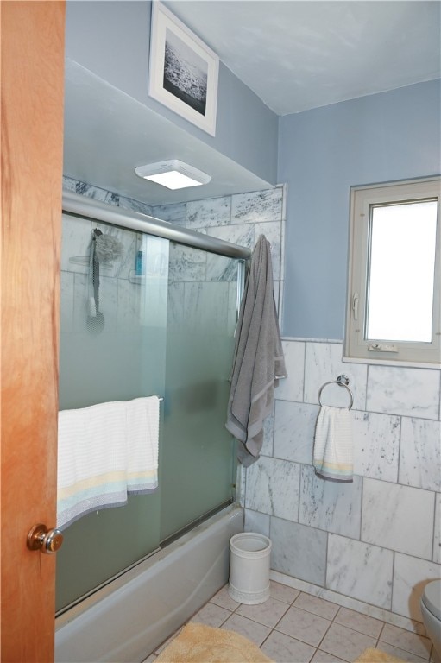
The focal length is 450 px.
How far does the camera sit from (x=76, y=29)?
1.29m

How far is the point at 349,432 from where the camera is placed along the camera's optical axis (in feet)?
6.91

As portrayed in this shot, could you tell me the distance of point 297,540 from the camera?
229 centimetres

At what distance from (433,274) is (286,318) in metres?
0.72

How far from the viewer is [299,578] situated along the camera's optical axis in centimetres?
228

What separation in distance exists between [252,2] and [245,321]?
1.27 m

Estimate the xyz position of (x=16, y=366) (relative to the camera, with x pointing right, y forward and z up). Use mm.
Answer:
(-353, 775, -61)

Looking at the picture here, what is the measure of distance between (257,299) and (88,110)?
1.08m

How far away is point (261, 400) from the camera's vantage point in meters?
2.10

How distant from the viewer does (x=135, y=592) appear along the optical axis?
1.71 metres

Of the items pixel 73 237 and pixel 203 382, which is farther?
pixel 203 382

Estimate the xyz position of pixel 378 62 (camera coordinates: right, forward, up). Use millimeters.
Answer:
(655, 1855, 1115)

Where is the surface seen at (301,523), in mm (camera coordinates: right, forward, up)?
(414, 2281, -979)

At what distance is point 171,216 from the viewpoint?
275cm

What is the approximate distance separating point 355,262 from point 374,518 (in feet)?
3.97

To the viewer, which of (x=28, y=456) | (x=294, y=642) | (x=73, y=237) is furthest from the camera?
(x=294, y=642)

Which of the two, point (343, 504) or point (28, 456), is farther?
point (343, 504)

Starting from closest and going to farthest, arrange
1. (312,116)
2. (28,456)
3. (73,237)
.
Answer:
(28,456) < (73,237) < (312,116)

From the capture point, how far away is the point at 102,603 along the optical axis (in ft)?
5.15

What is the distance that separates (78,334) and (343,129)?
162 centimetres

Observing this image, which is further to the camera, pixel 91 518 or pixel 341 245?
pixel 341 245

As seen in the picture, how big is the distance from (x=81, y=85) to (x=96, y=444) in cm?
117

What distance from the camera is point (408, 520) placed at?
6.54 ft
